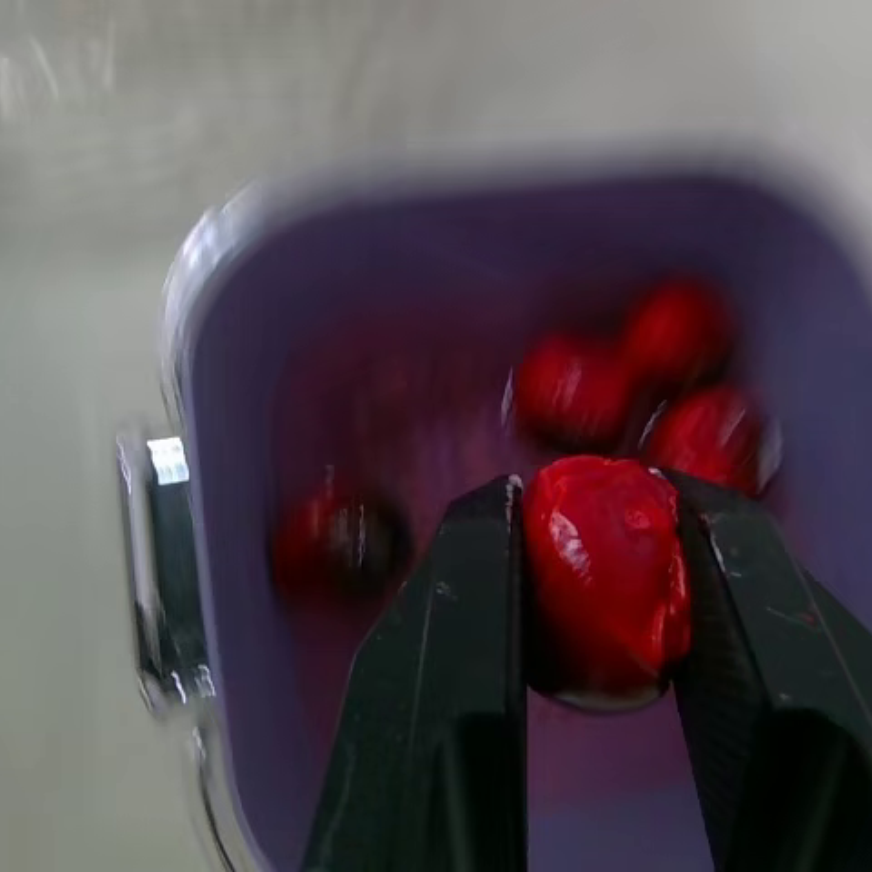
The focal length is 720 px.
The maximum extent of the red cherry at 609,585 is roughly 26 mm.
The red cherry at 609,585 has a width of 16 mm.
